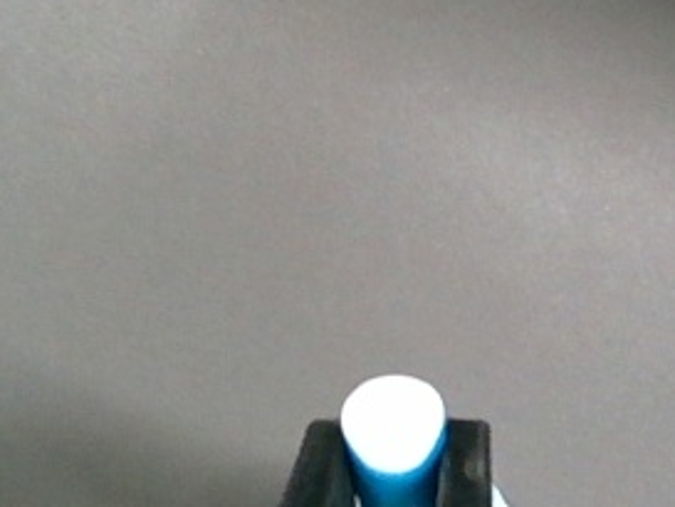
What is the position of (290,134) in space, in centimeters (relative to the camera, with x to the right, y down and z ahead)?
(-1.9, -5.0, 39.9)

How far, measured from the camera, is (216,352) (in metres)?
0.396

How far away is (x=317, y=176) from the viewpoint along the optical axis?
39.7 centimetres

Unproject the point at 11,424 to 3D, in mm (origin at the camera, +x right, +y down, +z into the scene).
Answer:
(-127, 66, 398)

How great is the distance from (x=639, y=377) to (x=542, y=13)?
15.8 centimetres

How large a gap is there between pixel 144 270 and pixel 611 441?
201 mm

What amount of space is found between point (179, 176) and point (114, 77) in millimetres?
50

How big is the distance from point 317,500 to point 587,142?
287mm

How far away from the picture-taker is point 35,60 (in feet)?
1.328

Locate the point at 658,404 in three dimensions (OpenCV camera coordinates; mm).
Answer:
(131, 61, 387)

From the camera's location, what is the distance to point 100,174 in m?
0.401

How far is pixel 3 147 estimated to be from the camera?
15.89 inches

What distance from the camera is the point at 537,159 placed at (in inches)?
15.50

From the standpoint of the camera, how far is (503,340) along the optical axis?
39.1 centimetres

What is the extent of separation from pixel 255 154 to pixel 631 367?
177 mm

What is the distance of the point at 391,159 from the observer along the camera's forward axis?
396mm

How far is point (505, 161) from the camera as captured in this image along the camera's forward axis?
0.394 m

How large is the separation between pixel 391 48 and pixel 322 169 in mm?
59
